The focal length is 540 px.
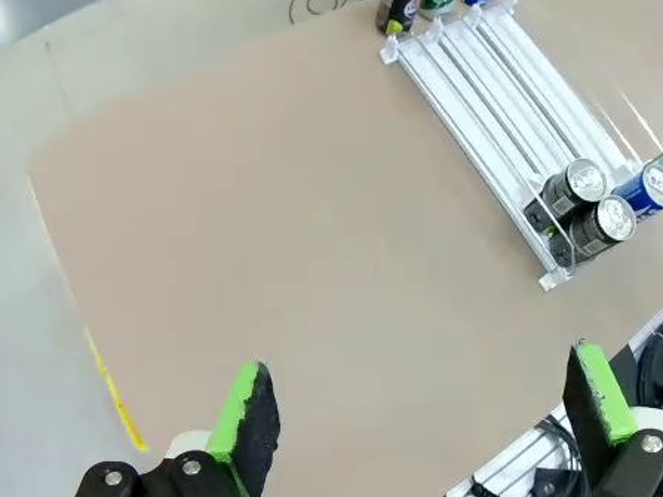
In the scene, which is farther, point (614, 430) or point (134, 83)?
point (134, 83)

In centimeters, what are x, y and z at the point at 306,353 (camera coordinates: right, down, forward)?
(-2.8, 11.3, 57.2)

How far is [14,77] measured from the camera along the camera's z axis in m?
1.547

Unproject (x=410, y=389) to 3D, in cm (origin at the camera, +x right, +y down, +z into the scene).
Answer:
(8.4, 15.6, 57.4)

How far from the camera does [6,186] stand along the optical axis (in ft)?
4.693

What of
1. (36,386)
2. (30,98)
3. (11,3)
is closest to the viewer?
(36,386)

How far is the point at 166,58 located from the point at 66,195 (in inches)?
48.85

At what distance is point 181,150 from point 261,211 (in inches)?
4.87

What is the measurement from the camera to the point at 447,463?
554 millimetres

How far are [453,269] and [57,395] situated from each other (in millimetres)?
1160

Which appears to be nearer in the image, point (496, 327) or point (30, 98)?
point (496, 327)

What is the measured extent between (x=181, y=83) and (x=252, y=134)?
0.118 metres

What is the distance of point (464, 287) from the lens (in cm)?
61.4

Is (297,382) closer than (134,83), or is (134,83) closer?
(297,382)

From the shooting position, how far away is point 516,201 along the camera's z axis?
2.115 ft

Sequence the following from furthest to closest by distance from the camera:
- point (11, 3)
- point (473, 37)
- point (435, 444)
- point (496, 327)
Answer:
point (11, 3) > point (473, 37) > point (496, 327) > point (435, 444)

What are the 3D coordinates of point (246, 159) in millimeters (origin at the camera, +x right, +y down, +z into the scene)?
(-101, -104, 625)

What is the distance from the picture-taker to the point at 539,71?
713mm

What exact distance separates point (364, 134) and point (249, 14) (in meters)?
1.330

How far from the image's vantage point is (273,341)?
0.571 metres

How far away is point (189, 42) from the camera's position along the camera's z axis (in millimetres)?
1690

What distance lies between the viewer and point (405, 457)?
1.810ft

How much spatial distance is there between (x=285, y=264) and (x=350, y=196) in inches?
4.42
